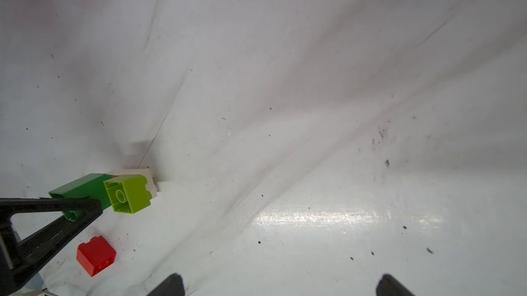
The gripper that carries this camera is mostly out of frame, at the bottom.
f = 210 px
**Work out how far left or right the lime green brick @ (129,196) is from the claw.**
Should be 0.148 m to the left.

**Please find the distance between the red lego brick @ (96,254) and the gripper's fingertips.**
0.364 m.

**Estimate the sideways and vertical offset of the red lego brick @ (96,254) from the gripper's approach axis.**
You'd move 0.282 m to the left and 0.160 m down.

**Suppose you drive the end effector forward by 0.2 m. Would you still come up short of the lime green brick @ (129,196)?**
no

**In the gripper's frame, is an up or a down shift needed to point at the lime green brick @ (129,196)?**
The gripper should go down.

